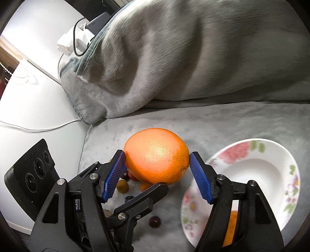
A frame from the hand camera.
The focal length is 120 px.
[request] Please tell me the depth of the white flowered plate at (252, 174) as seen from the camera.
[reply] 4.6 in.
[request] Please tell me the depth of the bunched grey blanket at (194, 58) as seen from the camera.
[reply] 4.9 in.
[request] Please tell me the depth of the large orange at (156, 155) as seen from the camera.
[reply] 4.3 in.
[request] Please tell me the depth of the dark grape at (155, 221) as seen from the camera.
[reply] 5.9 in.
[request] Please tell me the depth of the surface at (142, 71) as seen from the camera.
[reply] 6.7 in.
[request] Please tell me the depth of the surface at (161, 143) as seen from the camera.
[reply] 4.5 in.
